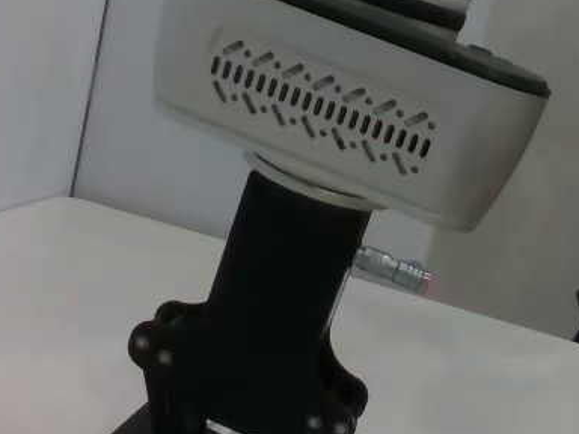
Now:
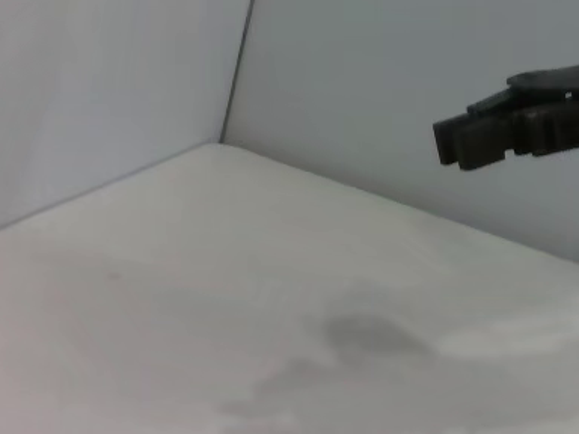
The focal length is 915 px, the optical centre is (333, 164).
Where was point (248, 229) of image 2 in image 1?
[82, 245]
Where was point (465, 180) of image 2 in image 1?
hidden
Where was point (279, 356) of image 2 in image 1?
[85, 313]
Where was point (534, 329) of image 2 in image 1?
hidden
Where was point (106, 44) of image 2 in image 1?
out of view
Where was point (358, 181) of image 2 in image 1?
[188, 217]
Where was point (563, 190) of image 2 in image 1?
hidden
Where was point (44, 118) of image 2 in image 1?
out of view
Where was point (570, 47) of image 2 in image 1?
hidden
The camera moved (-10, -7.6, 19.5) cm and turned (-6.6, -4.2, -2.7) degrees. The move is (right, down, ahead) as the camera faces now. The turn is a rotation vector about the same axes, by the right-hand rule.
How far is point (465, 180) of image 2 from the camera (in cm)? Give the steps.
In image 1: hidden, so can't triangulate
Depth by eye ≈ 74.4 cm
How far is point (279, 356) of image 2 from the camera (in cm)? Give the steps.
In image 1: (85, 313)
Lens distortion: small
Without the rotation = (85, 313) rotated by (6.6, 4.2, 2.7) degrees = (154, 195)
Parallax in y = 195 − 356 = -161 px
Pixels from centre = 195 − 164 = 31 px
Depth = (focal length × move down − pixels from centre × move ahead) / parallax = (915 × (-7.6) − 31 × 19.5) / (-161) = (-6954 − 604.5) / (-161) = -7558.5 / (-161) = 46.9 cm
